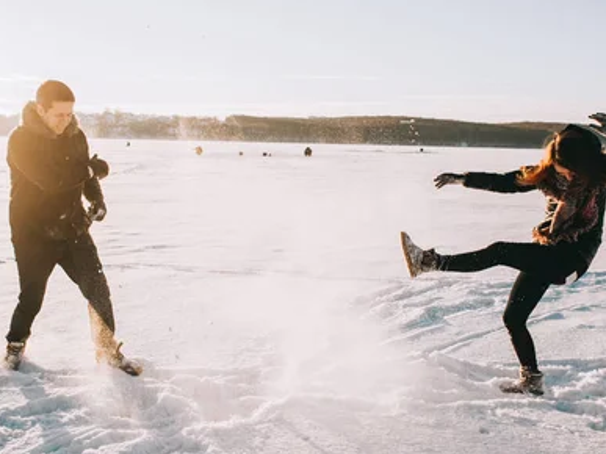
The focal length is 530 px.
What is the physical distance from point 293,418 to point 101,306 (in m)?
1.42

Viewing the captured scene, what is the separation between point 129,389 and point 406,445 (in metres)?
1.61

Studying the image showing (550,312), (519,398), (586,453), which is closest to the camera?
(586,453)

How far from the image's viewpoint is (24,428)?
268 centimetres

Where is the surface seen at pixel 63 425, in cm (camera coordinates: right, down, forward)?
(-125, 103, 272)

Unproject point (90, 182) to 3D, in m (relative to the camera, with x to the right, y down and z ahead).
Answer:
(-1.37, -0.29, 3.34)

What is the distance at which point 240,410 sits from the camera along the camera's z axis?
9.62 feet

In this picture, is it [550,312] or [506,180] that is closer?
[506,180]

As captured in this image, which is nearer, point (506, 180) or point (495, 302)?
point (506, 180)

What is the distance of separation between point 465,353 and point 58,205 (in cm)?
291

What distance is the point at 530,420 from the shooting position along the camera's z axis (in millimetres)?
2923

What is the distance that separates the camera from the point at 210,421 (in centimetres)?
279

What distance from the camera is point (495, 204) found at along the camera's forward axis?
1281cm

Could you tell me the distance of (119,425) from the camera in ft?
8.93

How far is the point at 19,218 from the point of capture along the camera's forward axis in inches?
124

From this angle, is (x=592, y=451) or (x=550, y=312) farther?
(x=550, y=312)

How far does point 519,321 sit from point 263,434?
5.19 feet

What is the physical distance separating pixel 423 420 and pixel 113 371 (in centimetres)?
190

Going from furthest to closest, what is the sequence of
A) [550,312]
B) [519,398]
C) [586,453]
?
[550,312] → [519,398] → [586,453]

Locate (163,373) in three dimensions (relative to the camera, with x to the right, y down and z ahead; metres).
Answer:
(-0.89, 0.93, 3.36)

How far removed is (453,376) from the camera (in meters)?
3.44

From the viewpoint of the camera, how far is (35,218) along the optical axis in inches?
124

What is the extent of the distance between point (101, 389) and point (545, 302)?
3944 mm
